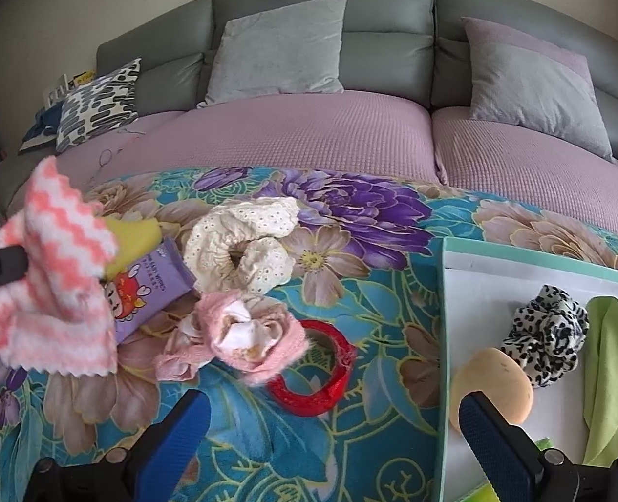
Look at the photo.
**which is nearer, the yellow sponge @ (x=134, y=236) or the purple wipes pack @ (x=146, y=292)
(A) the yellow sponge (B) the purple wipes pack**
(B) the purple wipes pack

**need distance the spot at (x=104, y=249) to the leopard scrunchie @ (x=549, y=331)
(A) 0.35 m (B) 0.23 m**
(B) 0.23 m

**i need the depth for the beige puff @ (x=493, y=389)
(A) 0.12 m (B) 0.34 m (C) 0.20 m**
(A) 0.12 m

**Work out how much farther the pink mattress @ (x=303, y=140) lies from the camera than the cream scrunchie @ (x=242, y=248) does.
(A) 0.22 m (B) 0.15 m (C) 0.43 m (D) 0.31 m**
(A) 0.22 m

